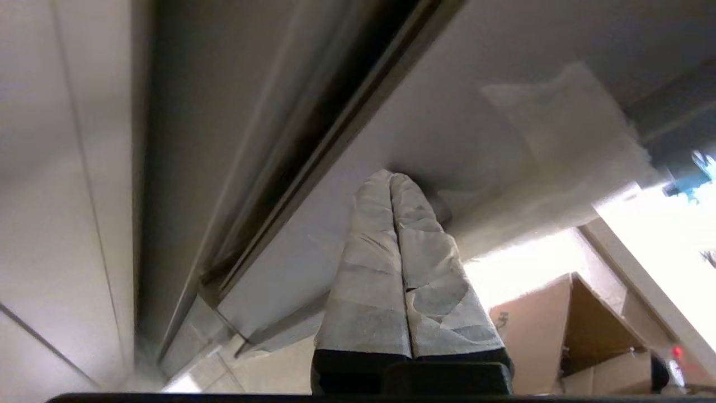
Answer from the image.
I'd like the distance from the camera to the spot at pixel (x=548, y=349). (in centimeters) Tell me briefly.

Looks like 107.6 centimeters.

